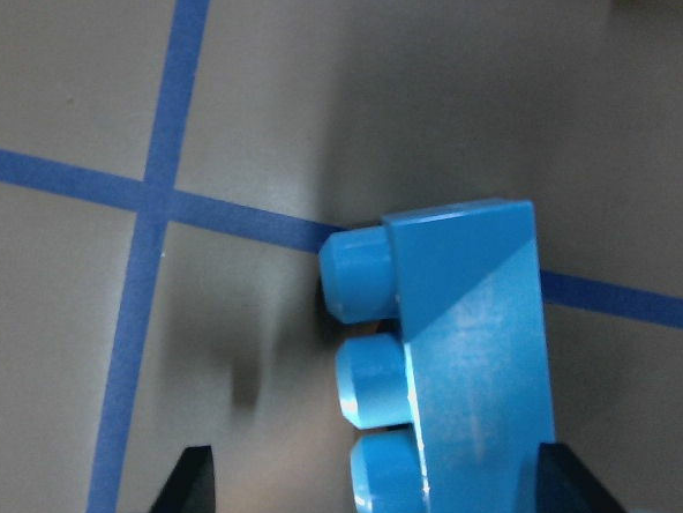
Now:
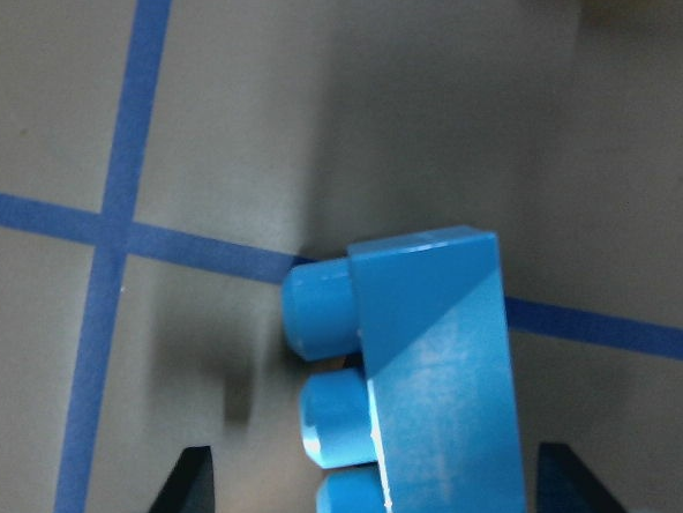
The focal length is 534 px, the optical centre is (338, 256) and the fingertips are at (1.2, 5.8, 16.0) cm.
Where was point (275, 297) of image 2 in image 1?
[310, 264]
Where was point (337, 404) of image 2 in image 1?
[374, 367]
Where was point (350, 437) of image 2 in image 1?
[385, 398]
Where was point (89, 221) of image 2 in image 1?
[132, 188]
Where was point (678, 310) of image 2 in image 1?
out of view
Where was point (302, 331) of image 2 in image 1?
[342, 294]
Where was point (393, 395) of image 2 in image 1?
[430, 357]
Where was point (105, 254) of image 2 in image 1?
[147, 220]
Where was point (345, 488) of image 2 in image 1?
[380, 448]
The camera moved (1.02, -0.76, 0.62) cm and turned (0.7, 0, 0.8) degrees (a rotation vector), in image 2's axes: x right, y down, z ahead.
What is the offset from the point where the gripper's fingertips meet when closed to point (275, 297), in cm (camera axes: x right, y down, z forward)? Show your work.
Match in image 1: (310, 264)
Lens distortion: small
Corrected for the turn = (310, 264) rotated by (-0.7, 0, -0.8) degrees = (310, 271)
Shift in x = 310 - 275 = 35 px
Pixels from centre = 310 - 338 = -28 px
Depth = (focal length × move right - pixels from centre × move ahead) / shift = (534 × 1.02 - (-28) × 0.62) / 35 = (544.68 - (-17.36)) / 35 = 562.04 / 35 = 16.1 cm
Right of the camera = (x - centre x) × depth / focal length = (275 - 338) × 16.1 / 534 = -1.9 cm
Down from the camera = (y - centre y) × depth / focal length = (297 - 256) × 16.1 / 534 = 1.2 cm
From the fingertips = (right, down, depth) - fingertips = (-1.9, 1.2, 16.1) - (1.2, 5.8, 16.0) = (-3.1, -4.6, 0.1) cm
Would the fingertips close on that exact spot? no
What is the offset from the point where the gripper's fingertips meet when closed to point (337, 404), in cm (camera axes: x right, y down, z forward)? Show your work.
Match in image 1: (374, 367)
Lens distortion: small
Corrected for the turn = (374, 367) rotated by (-0.7, 0, -0.8) degrees = (376, 373)
Shift in x = 376 - 337 = 39 px
Pixels from centre = 376 - 338 = 38 px
Depth = (focal length × move right - pixels from centre × move ahead) / shift = (534 × 1.02 - 38 × 0.62) / 39 = (544.68 - 23.56) / 39 = 521.12 / 39 = 13.4 cm
Right of the camera = (x - centre x) × depth / focal length = (337 - 338) × 13.4 / 534 = 0.0 cm
Down from the camera = (y - centre y) × depth / focal length = (404 - 256) × 13.4 / 534 = 3.7 cm
From the fingertips = (right, down, depth) - fingertips = (0.0, 3.7, 13.4) - (1.2, 5.8, 16.0) = (-1.2, -2.1, -2.6) cm
Would the fingertips close on that exact spot? no
